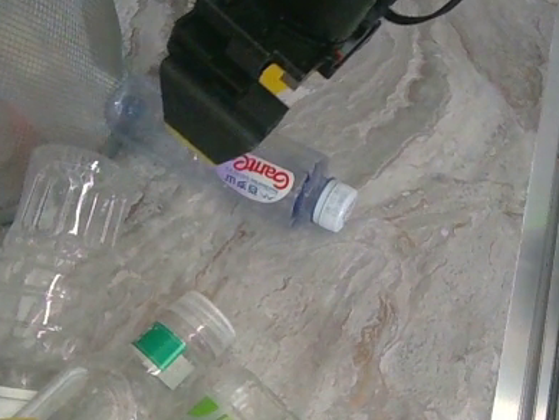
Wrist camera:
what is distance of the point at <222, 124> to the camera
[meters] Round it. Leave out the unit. 0.28
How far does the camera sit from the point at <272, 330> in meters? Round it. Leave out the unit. 0.36
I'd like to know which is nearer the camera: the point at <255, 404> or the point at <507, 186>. point at <255, 404>
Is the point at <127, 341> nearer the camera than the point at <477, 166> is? Yes
